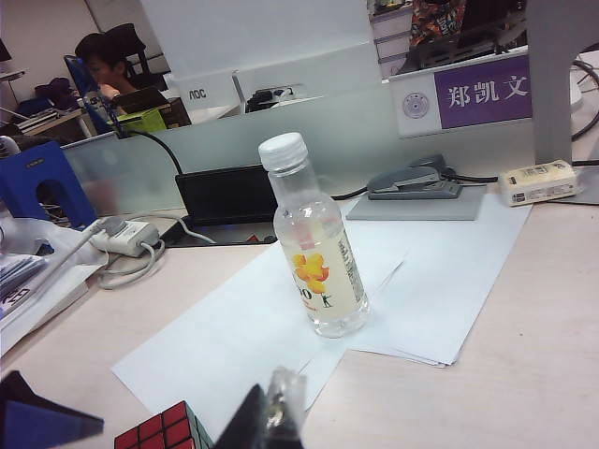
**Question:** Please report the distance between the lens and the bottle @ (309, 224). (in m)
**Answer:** Around 0.373 m.

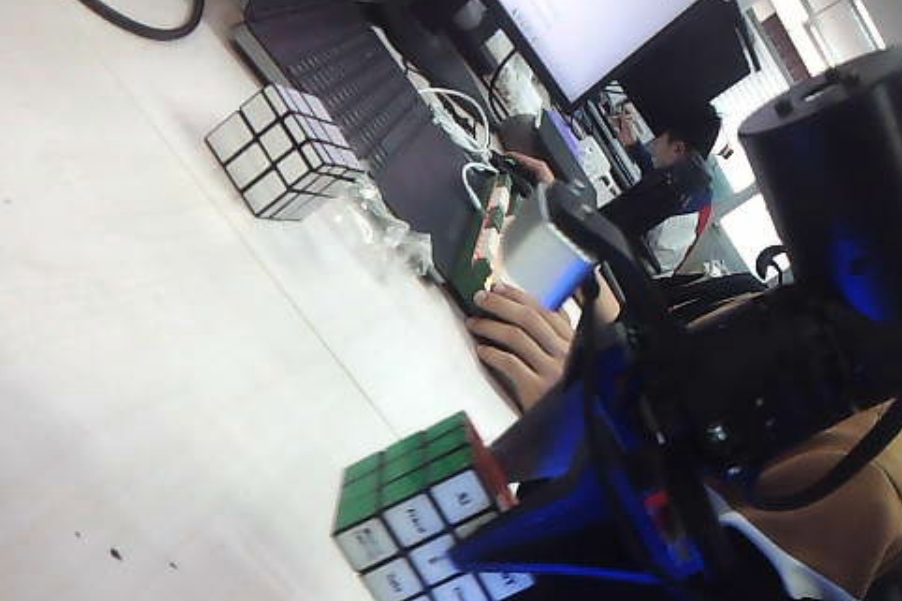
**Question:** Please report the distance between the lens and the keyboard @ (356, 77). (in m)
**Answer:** Around 0.782 m.

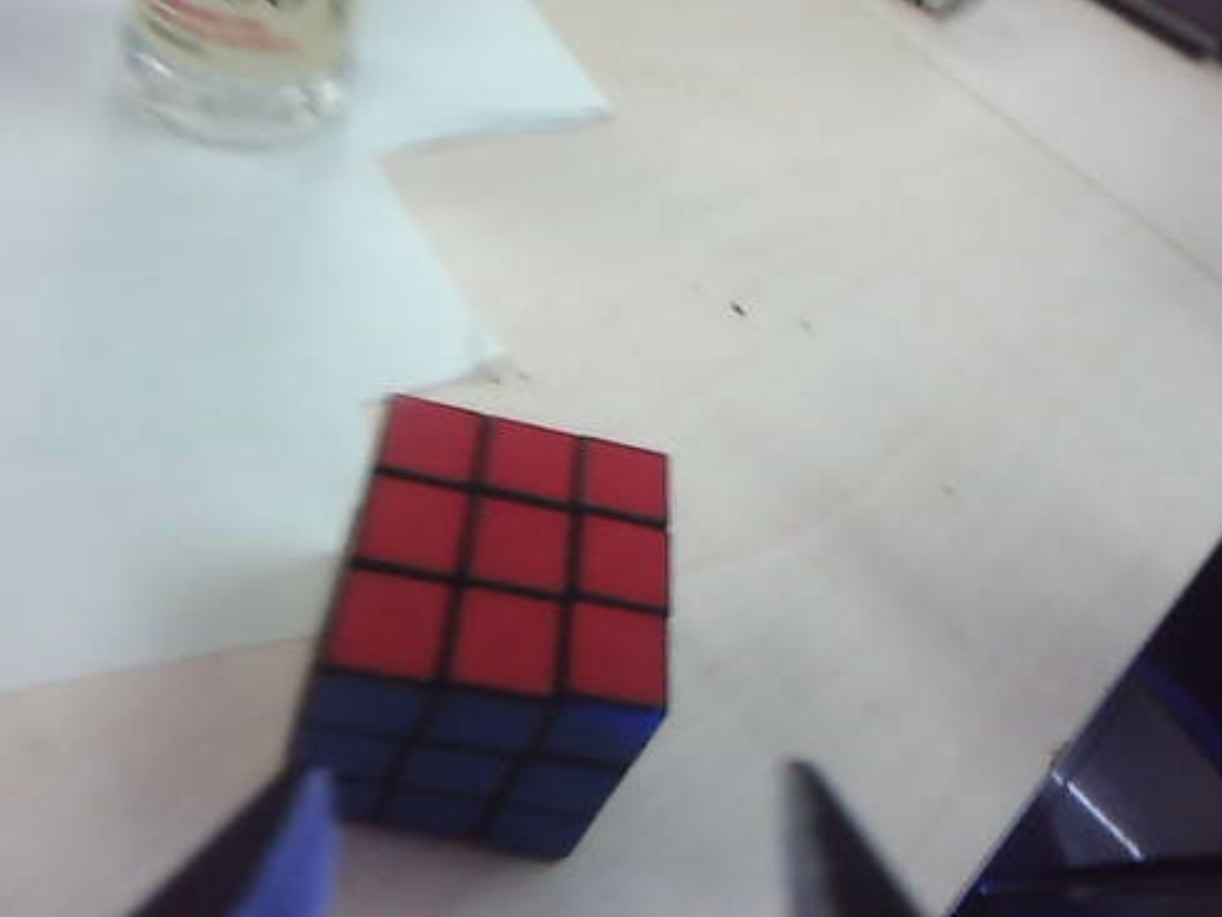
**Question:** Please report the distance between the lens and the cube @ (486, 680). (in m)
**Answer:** Around 0.180 m.

